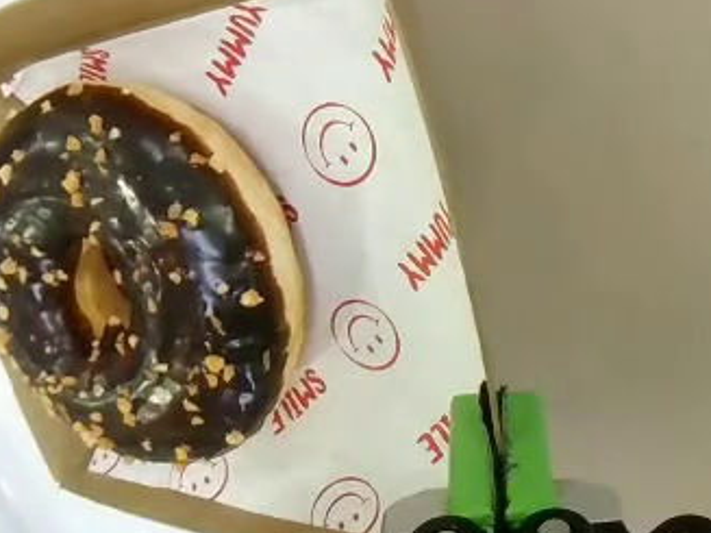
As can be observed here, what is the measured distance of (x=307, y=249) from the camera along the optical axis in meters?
0.163

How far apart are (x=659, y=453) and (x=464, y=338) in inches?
12.11

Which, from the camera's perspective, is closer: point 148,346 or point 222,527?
point 148,346

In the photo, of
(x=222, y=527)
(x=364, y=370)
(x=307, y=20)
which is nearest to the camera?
(x=307, y=20)

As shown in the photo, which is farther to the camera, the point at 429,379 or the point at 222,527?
the point at 222,527

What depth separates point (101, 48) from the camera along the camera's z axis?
168mm

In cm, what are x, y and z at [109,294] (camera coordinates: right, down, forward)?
(-5.5, 0.7, 17.1)

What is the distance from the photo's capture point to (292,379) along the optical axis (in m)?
0.175

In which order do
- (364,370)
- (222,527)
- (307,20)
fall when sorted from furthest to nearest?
(222,527) > (364,370) > (307,20)

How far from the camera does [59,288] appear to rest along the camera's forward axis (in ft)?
0.555

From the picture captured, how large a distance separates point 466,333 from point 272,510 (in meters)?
0.071

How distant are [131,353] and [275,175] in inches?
1.95

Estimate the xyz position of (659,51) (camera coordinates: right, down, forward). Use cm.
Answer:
(13.3, -9.4, 31.8)

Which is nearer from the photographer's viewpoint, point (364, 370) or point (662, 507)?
point (364, 370)

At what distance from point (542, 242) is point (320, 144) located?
228 mm

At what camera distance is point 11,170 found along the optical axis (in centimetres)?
16.5

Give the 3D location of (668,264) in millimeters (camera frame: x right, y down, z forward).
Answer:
(151, 0, 362)

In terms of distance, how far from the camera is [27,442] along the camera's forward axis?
1.434 ft

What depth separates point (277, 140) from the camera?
0.517ft

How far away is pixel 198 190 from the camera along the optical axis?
148 mm

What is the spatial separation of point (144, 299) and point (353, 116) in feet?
0.184

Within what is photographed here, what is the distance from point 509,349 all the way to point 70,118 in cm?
27.9

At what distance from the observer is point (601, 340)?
383 mm
